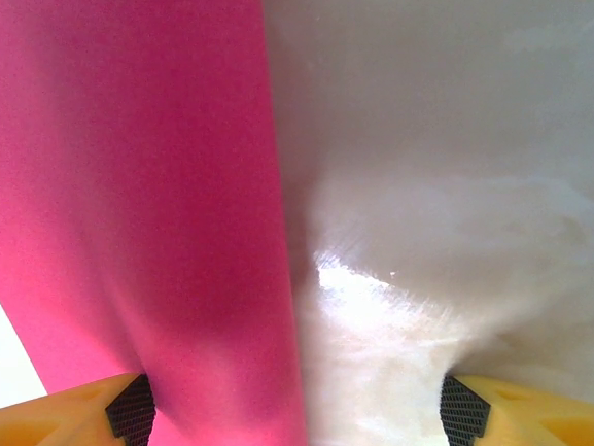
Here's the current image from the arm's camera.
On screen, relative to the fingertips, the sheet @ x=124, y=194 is higher.
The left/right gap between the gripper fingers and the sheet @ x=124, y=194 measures 3 centimetres to the left.
